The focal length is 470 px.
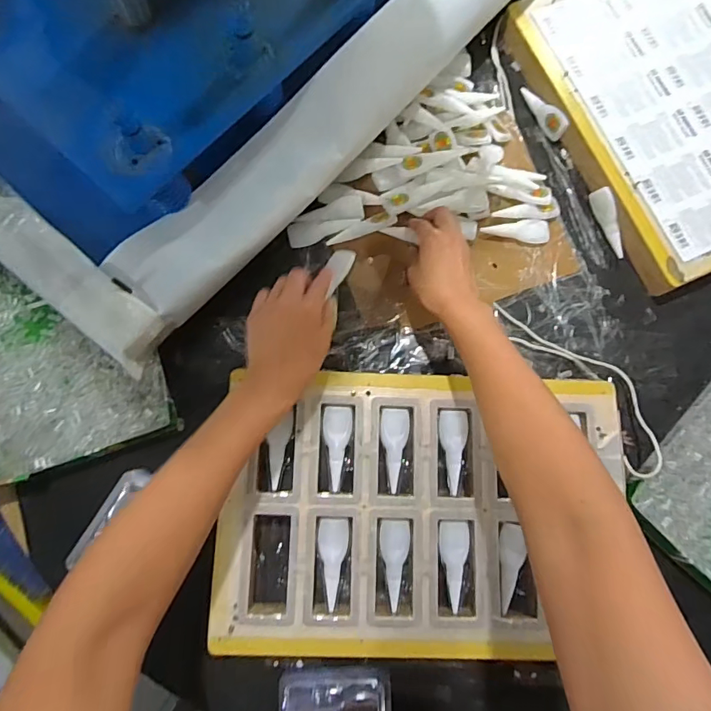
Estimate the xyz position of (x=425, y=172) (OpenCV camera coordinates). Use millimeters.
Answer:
(84, -221, 565)

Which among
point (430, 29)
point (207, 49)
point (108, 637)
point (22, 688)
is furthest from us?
point (430, 29)

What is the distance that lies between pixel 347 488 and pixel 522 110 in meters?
0.530

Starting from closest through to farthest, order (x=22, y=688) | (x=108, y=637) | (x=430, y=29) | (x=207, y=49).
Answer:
(x=22, y=688), (x=108, y=637), (x=207, y=49), (x=430, y=29)

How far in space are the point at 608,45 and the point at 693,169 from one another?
0.191 meters

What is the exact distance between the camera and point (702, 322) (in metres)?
0.560

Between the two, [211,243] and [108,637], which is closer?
[108,637]

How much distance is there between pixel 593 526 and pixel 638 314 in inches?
13.85

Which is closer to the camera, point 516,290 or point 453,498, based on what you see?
point 453,498

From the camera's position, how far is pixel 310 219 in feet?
1.832

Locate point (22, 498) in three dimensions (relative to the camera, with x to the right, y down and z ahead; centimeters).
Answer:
(-35.3, 15.1, 49.7)

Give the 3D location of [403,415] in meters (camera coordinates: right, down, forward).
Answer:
(0.052, 0.064, 0.502)

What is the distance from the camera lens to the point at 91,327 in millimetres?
464

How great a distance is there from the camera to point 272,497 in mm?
475

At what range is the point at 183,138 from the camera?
1.405ft

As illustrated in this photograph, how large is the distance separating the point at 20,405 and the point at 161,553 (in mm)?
300

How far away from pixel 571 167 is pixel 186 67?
0.463 meters

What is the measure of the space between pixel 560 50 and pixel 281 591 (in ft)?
2.336

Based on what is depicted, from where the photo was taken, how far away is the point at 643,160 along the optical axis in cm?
56.4

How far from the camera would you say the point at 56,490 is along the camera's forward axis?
1.656 feet

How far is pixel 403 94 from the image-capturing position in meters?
0.533

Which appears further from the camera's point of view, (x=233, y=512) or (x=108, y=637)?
(x=233, y=512)

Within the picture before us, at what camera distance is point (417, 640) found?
0.457m
